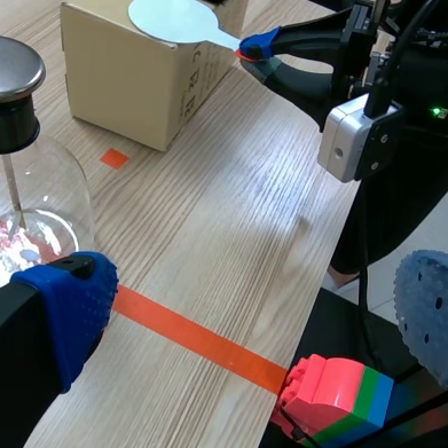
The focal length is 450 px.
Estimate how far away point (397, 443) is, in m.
0.254
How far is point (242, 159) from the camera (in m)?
0.426
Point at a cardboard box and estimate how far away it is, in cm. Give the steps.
Location: (139, 86)
Endpoints: (62, 5), (195, 111)
Span in pixels = sqrt((195 - 62)**2 + (111 - 5)**2) = 170 px
Actual span ~ 14.5 cm
Distance = focal length * actual span / span in pixels = 450 * 14.5 / 170 = 38.4 cm
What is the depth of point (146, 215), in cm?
36.8
